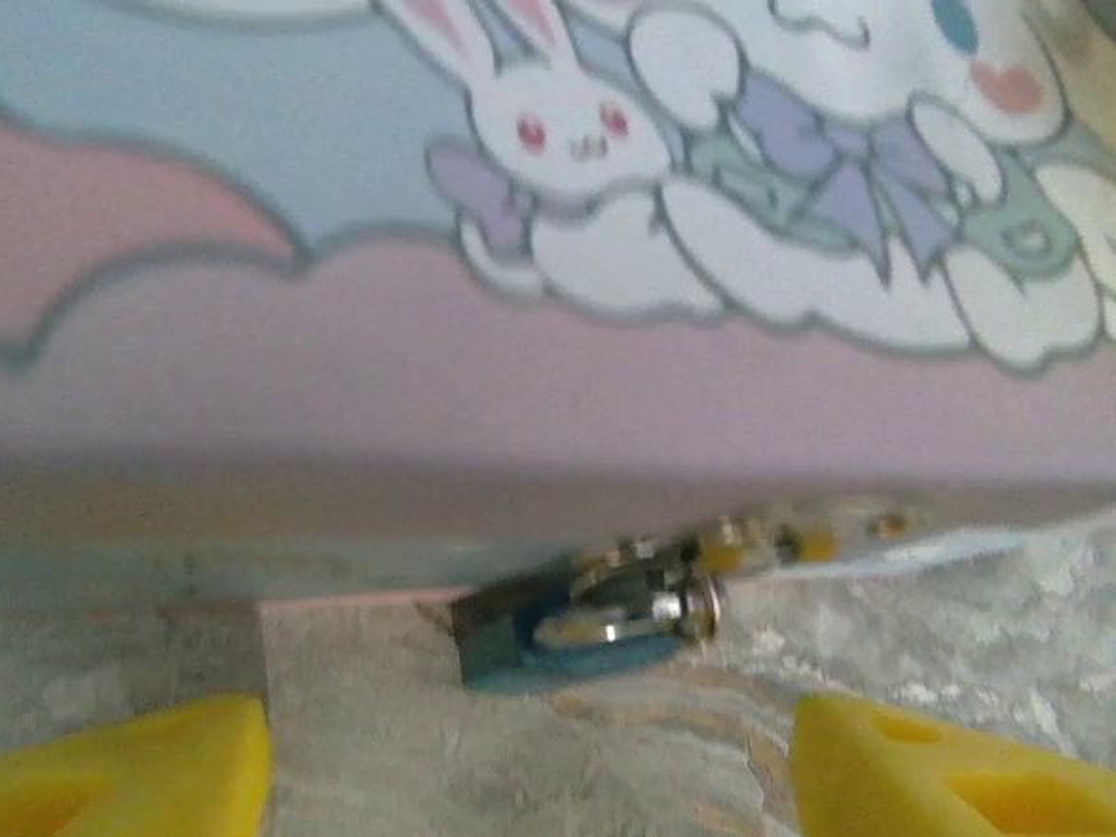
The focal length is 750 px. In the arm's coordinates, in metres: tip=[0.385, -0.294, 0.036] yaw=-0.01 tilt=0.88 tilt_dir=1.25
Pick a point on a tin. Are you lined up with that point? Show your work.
Tin: at (469, 342)
Where the gripper would land if lowered straight down: (488, 739)
Error right in the picture ≈ -0.025 m
Error up in the picture ≈ 0.018 m
Picture right, in the arm's axes = (cos(yaw), sin(yaw)) = (cos(-0.01), sin(-0.01)) = (1.000, -0.010)
Picture up, in the arm's axes = (-sin(yaw), cos(yaw)) = (0.010, 1.000)
Move = error right × picture right + error up × picture up = -0.025 × (1.000, -0.010) + 0.018 × (0.010, 1.000) = (-0.025, 0.018) m
Goal = tip + move = (0.385, -0.294) + (-0.025, 0.018) = (0.360, -0.276) m
Distance to move = √((-0.025)² + 0.018²) = 0.031 m
Lined up (within 0.02 m)? 0.031 ≥ 0.02, so no
